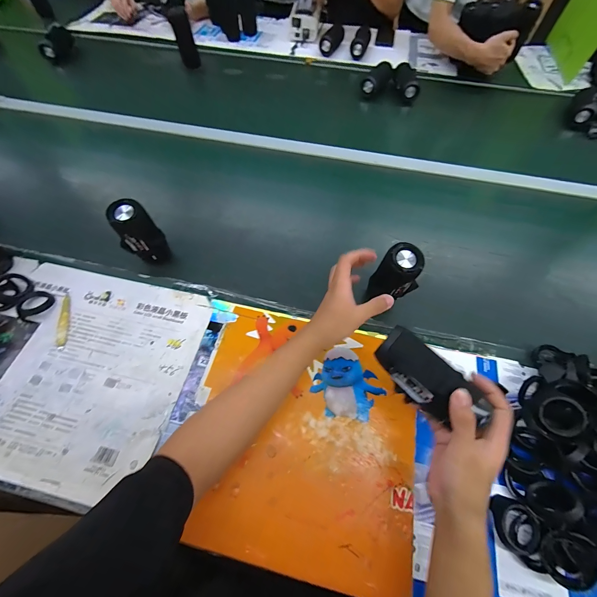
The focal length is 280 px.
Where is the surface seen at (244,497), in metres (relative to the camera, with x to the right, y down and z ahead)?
(-0.081, 0.298, 0.416)

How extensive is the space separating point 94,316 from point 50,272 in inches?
6.59

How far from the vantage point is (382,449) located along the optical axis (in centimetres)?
44.9

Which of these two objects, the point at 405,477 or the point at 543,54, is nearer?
the point at 405,477

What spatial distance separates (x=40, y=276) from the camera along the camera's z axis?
0.599m

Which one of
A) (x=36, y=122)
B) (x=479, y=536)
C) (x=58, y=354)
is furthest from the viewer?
(x=36, y=122)

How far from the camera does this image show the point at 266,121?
1251 millimetres

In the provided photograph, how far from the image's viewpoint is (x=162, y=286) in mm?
584

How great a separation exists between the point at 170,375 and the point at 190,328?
9.2cm

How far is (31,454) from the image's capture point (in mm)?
445

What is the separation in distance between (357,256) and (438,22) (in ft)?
3.890

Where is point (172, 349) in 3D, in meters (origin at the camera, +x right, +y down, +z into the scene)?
(-0.237, 0.095, 0.523)

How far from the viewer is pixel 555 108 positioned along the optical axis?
3.217 ft

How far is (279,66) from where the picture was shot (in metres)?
1.107

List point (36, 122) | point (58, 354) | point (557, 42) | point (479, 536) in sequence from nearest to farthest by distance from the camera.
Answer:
point (479, 536)
point (58, 354)
point (36, 122)
point (557, 42)

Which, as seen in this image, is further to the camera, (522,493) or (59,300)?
(59,300)

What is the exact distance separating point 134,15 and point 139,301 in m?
1.478

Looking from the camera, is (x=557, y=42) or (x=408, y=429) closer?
(x=408, y=429)

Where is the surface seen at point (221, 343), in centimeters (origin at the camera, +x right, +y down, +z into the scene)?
(-14.6, 8.5, 52.3)

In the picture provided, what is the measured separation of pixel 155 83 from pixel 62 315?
4.583 ft

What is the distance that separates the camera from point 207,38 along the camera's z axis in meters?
1.190

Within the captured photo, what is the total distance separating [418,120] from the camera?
46.51 inches

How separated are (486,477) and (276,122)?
1.401 meters
